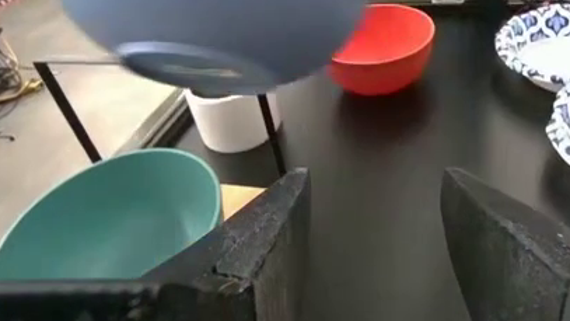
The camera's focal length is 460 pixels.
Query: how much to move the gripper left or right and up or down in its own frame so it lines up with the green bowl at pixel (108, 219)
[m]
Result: Go 0.186m left and 0.143m down.
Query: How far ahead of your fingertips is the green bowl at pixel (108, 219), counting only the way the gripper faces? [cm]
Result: 20.1cm ahead.
